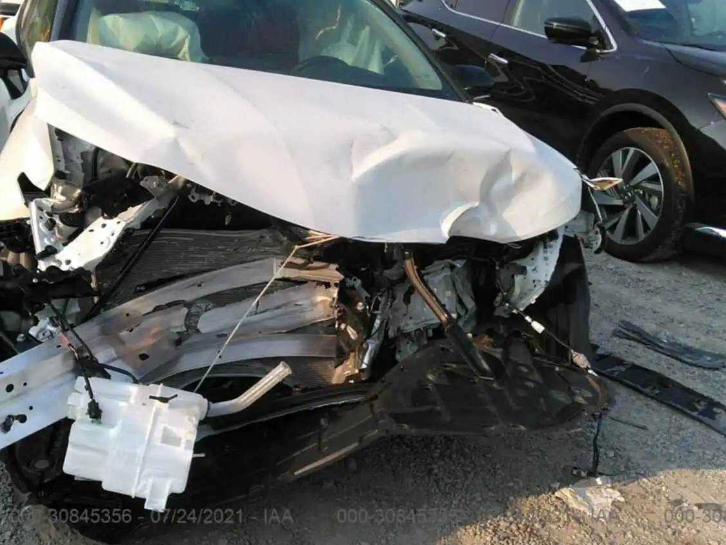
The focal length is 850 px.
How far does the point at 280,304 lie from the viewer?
2769 mm

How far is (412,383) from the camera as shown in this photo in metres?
2.41

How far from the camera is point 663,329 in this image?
4479mm

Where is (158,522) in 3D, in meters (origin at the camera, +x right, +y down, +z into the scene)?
(-0.60, 0.73, 2.45)

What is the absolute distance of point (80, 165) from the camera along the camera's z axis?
2.49 metres

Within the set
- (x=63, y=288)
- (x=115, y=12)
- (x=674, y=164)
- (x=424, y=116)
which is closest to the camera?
(x=63, y=288)

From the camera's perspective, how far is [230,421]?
7.83 ft

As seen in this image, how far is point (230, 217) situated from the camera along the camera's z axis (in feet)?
8.88

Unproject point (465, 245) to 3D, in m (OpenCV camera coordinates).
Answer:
(0.33, -0.09, 2.75)

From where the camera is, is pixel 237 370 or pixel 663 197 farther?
pixel 663 197

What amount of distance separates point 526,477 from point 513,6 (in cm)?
452

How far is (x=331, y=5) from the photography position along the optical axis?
383cm

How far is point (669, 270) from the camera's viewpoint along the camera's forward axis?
17.6 feet

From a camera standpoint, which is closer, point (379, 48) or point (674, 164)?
point (379, 48)

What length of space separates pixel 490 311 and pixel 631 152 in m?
2.98

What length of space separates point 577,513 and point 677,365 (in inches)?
57.6

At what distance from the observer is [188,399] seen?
88.6 inches

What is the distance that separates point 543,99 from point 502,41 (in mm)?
699

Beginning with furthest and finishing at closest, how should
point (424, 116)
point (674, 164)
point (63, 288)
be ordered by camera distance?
point (674, 164) > point (424, 116) > point (63, 288)

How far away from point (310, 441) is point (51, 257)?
0.88m

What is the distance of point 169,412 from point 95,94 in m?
0.95

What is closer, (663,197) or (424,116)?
(424,116)

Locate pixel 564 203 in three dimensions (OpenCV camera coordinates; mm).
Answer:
(632, -218, 2711)
